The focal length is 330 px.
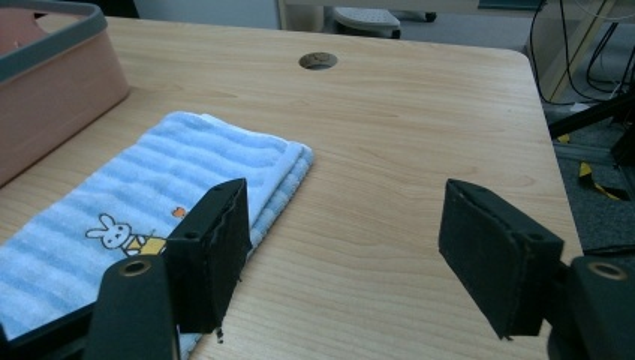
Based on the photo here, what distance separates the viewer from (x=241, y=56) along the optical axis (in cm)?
43.3

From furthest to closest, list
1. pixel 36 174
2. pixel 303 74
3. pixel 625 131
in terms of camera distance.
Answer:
pixel 625 131 > pixel 303 74 > pixel 36 174

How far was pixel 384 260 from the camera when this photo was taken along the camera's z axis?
0.689ft

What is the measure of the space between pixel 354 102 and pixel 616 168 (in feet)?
3.903

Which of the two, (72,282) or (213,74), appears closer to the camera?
(72,282)

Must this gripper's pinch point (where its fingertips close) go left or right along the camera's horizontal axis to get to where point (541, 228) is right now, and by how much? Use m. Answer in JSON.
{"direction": "right", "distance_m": 0.039}

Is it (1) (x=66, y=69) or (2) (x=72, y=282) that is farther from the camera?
(1) (x=66, y=69)

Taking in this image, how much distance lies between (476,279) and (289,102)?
295mm

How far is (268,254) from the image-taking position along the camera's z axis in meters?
0.217

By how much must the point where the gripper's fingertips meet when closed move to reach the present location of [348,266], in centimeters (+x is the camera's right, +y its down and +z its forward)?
(1.1, 4.9, 9.6)

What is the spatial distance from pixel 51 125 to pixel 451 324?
36.6 centimetres

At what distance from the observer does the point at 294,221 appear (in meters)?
0.235

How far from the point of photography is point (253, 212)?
0.729 ft

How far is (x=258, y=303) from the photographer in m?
0.193

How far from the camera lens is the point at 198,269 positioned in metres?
0.067

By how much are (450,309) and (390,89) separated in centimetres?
24.3

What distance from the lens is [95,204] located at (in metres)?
0.225

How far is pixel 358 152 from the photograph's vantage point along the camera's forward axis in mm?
285

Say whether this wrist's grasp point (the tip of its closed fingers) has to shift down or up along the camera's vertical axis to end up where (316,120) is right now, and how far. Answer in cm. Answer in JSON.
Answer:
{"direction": "up", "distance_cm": 6.4}

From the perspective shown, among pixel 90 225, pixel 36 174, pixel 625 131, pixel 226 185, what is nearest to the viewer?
pixel 226 185

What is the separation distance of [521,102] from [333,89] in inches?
7.62

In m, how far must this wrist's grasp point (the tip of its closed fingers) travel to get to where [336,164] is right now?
0.165

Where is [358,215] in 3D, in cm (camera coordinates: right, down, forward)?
(3.0, 2.6, 23.6)

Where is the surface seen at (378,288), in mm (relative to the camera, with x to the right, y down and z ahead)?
(37, 66, 197)

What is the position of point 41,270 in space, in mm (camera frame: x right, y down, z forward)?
(-169, 56, 198)
